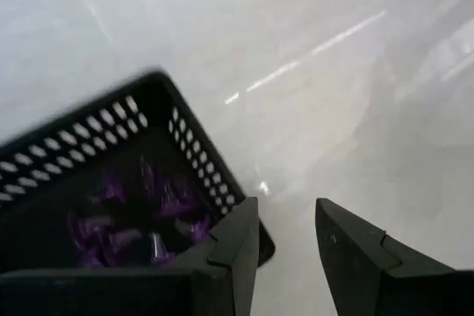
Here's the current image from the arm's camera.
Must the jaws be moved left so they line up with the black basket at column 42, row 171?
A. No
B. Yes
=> B. Yes
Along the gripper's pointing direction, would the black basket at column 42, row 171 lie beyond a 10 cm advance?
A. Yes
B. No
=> B. No
